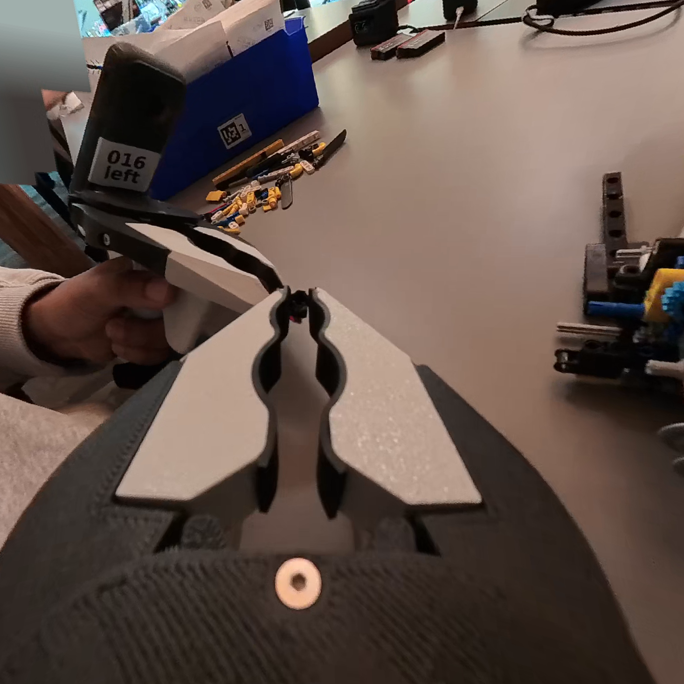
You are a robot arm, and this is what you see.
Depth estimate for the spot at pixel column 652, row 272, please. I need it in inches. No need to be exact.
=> about 6 inches
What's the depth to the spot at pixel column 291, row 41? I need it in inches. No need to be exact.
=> about 18 inches
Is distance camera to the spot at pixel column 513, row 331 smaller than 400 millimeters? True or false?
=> true
